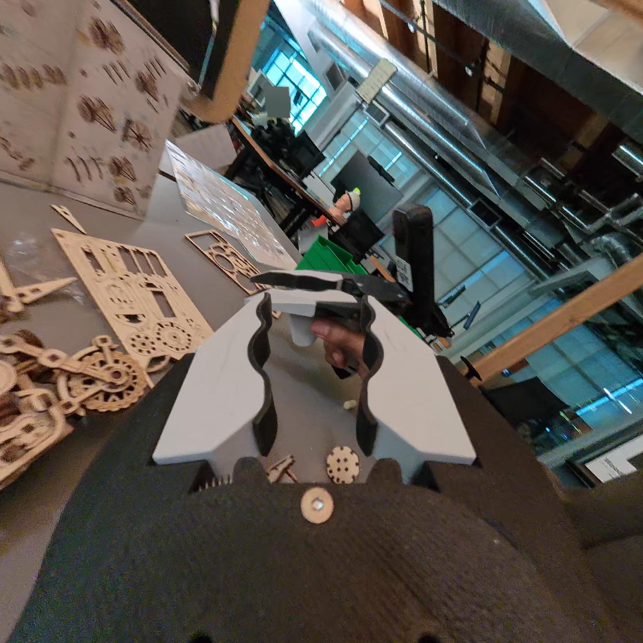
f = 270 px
[request] Need the farther of pixel 228,434 and pixel 305,165 from the camera.
[reply] Pixel 305,165
[request] Need the farther of pixel 494,355 and pixel 592,472 from the camera.
[reply] Pixel 494,355
[request] What's the range from the camera to pixel 492,30?
[reply] 7.1 ft
[request] Roughly how far is pixel 286,192 from pixel 492,30 in the actual scene?
[reply] 6.8 ft
[request] From this vantage point, how far off is pixel 512,43?
[reply] 7.0 ft
[request] How far does the camera sit from pixel 286,192?
[reply] 8.6 ft
[request] Not the pixel distance, the real one: how far is pixel 305,165 from pixel 228,434?
[reply] 10.9 ft
